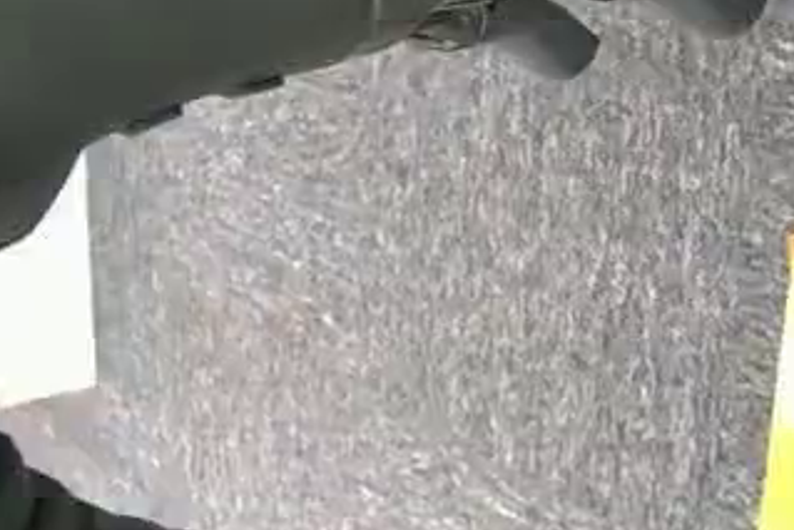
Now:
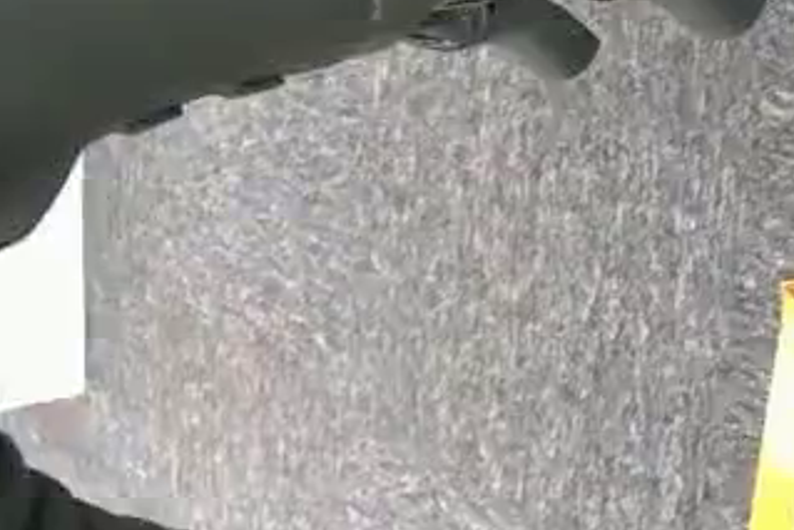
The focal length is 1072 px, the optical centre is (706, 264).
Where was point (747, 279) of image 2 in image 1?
[754, 236]
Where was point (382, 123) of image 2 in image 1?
[382, 97]
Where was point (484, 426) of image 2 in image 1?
[494, 398]
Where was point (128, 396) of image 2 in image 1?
[138, 385]
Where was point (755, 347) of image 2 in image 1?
[764, 304]
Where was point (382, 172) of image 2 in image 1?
[384, 147]
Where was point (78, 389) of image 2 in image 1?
[89, 380]
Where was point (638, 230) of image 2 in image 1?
[643, 191]
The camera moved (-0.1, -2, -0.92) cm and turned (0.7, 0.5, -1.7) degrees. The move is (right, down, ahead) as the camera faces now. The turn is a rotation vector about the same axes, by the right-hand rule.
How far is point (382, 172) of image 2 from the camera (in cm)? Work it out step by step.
In image 1: (384, 147)
Lens distortion: small
Corrected for the turn = (384, 147) rotated by (-0.7, -0.5, 1.7) degrees = (378, 150)
Parallax in y = 150 - 172 = -22 px
Pixels from centre = 150 - 264 = -114 px
Depth = (focal length * move down - pixels from centre * move ahead) / parallax = (1072 * (-2) - (-114) * (-0.92)) / (-22) = (-2144 - 104.88) / (-22) = -2248.88 / (-22) = 102.2 cm
